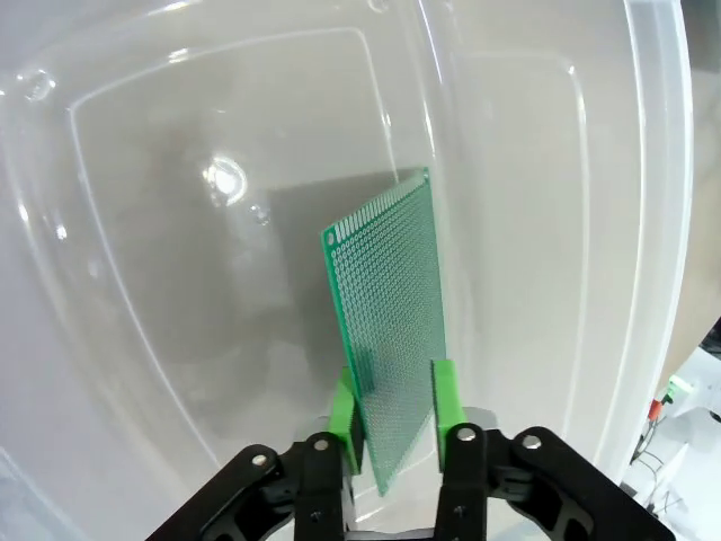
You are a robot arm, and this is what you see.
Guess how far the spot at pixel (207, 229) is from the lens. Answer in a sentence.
The range from the camera to the spot at pixel (207, 229) is 5.8 inches.

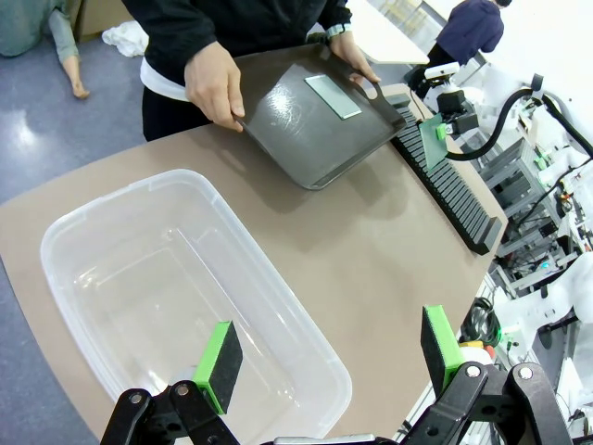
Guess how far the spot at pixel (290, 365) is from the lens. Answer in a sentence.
The range from the camera to the spot at pixel (290, 365) is 18.6 inches.

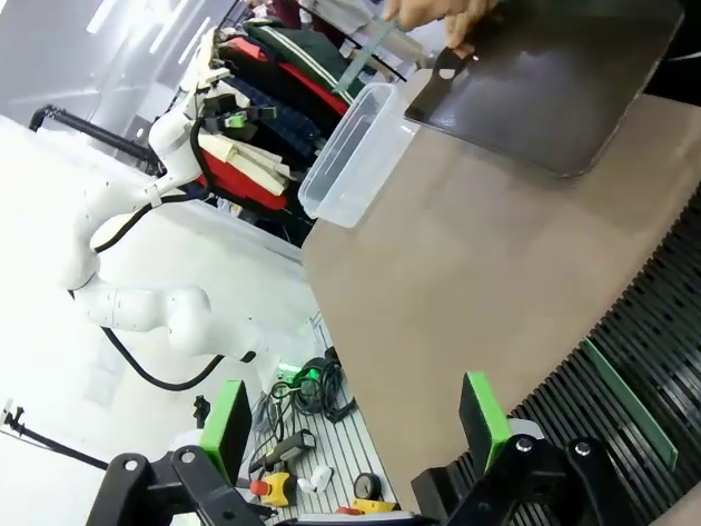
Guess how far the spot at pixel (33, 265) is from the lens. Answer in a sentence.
The range from the camera to the spot at pixel (33, 265) is 63.0 inches.

